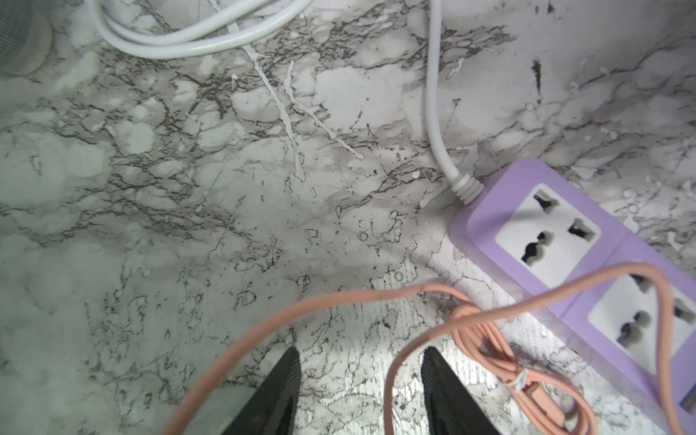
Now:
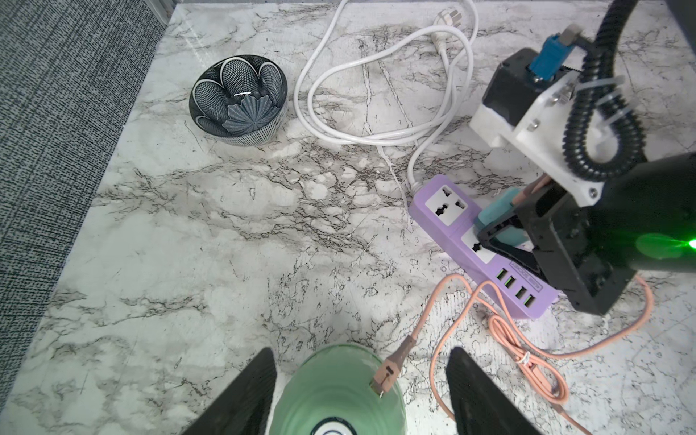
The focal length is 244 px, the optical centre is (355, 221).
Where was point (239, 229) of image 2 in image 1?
[29, 231]
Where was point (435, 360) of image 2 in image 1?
[358, 395]
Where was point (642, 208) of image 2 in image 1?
moved
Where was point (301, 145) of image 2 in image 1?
[99, 57]
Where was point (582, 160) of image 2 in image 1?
moved
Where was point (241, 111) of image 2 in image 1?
out of view
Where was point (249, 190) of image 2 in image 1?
[31, 161]
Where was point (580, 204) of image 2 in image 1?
out of view
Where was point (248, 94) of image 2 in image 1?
out of view
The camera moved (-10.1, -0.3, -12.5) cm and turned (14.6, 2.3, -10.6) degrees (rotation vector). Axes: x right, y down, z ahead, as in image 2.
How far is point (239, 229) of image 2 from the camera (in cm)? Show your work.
In image 1: (29, 231)
Lens distortion: small
With the camera's turn undone = (29, 231) rotated by (-14.6, -2.3, 10.6) degrees = (-6, 230)
Disparity in x = -6 - 239 = -245 px
Pixels from centre = -6 - 355 = -361 px
Depth = (focal length * move right - pixels from centre * move ahead) / disparity = (244 * (-10.1) - (-361) * (-12.5)) / (-245) = (-2464.4 - 4512.5) / (-245) = -6976.9 / (-245) = 28.5 cm
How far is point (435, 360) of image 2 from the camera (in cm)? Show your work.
In image 1: (358, 395)
Lens distortion: small, but non-square pixels can throw off triangulation
Depth: about 23.6 cm
